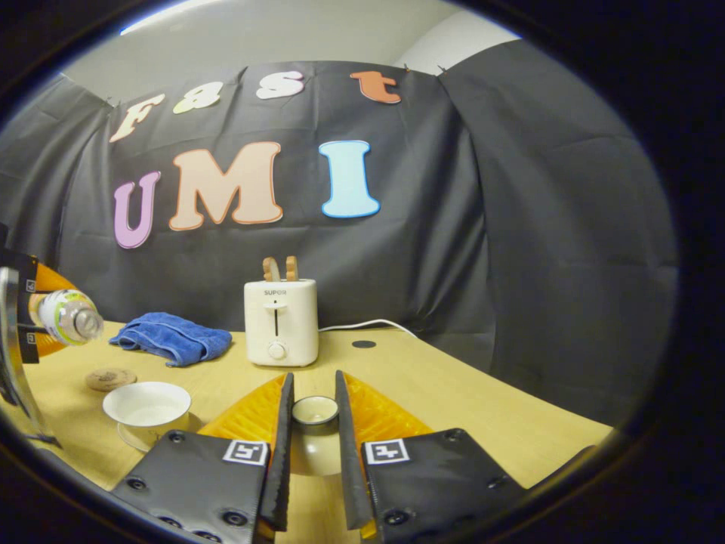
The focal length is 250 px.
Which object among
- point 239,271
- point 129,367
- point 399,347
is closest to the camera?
point 129,367

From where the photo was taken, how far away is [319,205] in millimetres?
706

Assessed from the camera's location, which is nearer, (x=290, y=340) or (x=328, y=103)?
(x=290, y=340)

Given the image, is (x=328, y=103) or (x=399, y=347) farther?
(x=328, y=103)

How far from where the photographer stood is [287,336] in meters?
0.40

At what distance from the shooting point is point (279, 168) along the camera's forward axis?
677 mm

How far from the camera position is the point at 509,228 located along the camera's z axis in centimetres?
58.1

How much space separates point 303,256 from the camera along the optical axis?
702 mm

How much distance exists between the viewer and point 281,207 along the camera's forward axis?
682 mm

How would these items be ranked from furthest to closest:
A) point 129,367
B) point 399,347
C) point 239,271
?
point 239,271, point 399,347, point 129,367

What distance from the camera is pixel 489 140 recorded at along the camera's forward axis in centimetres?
60.9

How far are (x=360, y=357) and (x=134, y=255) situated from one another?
819 mm

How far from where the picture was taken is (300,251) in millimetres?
699

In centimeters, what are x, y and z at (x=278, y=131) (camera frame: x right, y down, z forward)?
(-26.3, -55.5, 67.0)

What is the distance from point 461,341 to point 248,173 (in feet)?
2.93

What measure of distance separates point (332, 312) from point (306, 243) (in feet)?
0.80

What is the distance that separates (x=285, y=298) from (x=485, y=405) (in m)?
0.37

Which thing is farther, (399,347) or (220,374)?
(399,347)

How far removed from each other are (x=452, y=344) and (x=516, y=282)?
283 mm

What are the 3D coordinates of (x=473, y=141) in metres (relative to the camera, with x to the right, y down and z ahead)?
(0.417, -0.510, 0.676)

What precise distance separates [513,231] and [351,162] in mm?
543

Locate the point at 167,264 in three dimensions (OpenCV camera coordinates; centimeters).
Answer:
(-61.7, -3.4, 59.0)

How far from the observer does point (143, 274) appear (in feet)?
1.85
